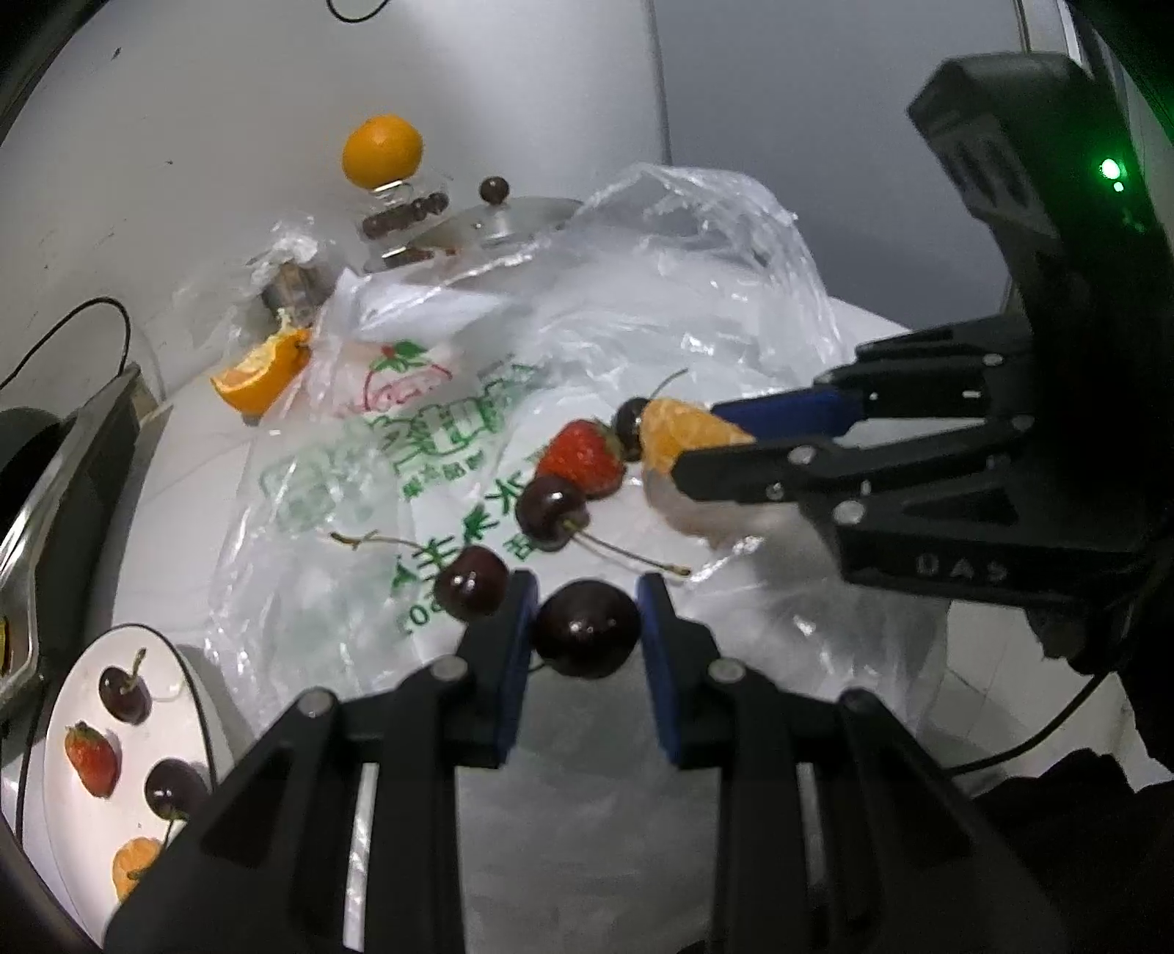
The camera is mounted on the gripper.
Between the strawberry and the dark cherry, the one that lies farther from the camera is the strawberry.
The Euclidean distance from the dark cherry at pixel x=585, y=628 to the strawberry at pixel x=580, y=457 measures 0.089 metres.
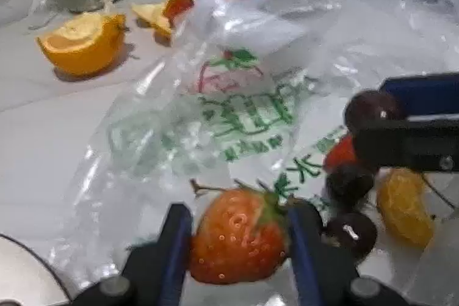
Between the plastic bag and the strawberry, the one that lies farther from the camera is the plastic bag.
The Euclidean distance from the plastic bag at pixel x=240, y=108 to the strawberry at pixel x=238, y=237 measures 0.194 metres.
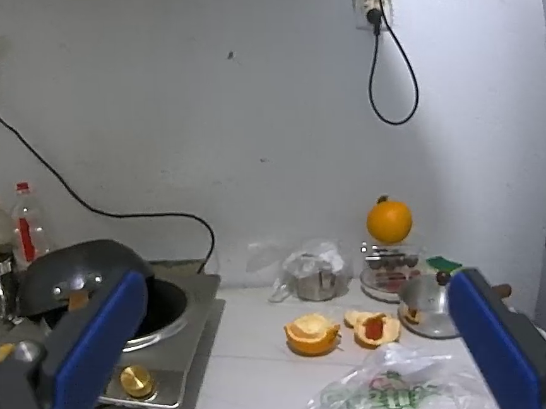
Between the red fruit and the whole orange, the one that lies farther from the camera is the whole orange.
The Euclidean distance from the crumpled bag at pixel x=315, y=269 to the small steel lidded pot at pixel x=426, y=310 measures 0.250 metres.
